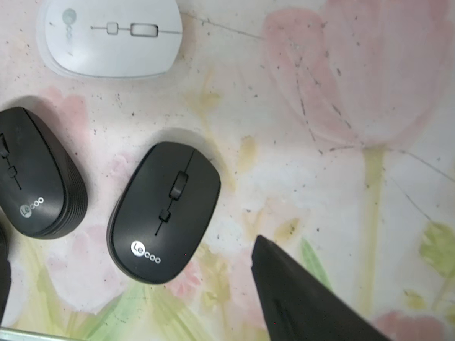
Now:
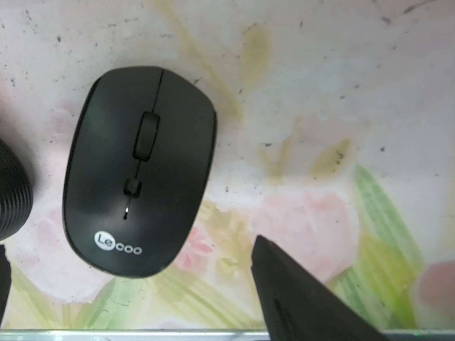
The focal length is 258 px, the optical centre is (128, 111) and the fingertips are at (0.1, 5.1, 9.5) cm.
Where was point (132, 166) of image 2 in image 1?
[166, 202]
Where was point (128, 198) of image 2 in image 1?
[160, 221]
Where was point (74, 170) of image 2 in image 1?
[127, 197]
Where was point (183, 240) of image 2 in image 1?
[187, 261]
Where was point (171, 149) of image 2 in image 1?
[191, 198]
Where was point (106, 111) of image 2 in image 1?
[156, 164]
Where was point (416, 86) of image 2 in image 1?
[337, 194]
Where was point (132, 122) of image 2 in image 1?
[171, 175]
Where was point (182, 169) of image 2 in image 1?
[196, 211]
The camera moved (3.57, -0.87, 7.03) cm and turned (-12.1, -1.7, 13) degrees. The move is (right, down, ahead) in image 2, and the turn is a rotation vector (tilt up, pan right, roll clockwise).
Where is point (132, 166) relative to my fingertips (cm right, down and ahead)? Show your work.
Same point in image 1: (166, 202)
Lens distortion: small
With the camera's turn undone = (166, 202) rotated by (12.1, 1.7, -13) degrees = (185, 134)
Parallax in x = 185 - 132 = 53 px
Pixels from centre = 185 - 128 = 57 px
Depth = (focal length × move right - pixels from centre × move ahead) / parallax = (258 × 3.57 - 57 × 7.03) / 53 = (921.06 - 400.71) / 53 = 520.35 / 53 = 9.8 cm
Right of the camera = (x - centre x) × depth / focal length = (132 - 128) × 9.8 / 258 = 0.2 cm
Down from the camera = (y - centre y) × depth / focal length = (166 - 111) × 9.8 / 258 = 2.1 cm
Offset = (right, down, depth) - fingertips = (0.2, 2.1, 9.8) - (0.1, 5.1, 9.5) = (0.1, -3.0, 0.3) cm
Would the fingertips close on that exact spot? no
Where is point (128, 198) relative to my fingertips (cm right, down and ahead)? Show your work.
Same point in image 1: (160, 221)
Lens distortion: small
With the camera's turn undone = (160, 221) rotated by (12.1, 1.7, -13) degrees = (182, 152)
Parallax in x = 182 - 128 = 54 px
Pixels from centre = 182 - 128 = 54 px
Depth = (focal length × move right - pixels from centre × move ahead) / parallax = (258 × 3.57 - 54 × 7.03) / 54 = (921.06 - 379.62) / 54 = 541.44 / 54 = 10.0 cm
Right of the camera ≈ 0.0 cm
Down from the camera ≈ 3.1 cm
Offset = (right, down, depth) - fingertips = (0.0, 3.1, 10.0) - (0.1, 5.1, 9.5) = (-0.1, -2.0, 0.5) cm
Would the fingertips close on that exact spot? maybe
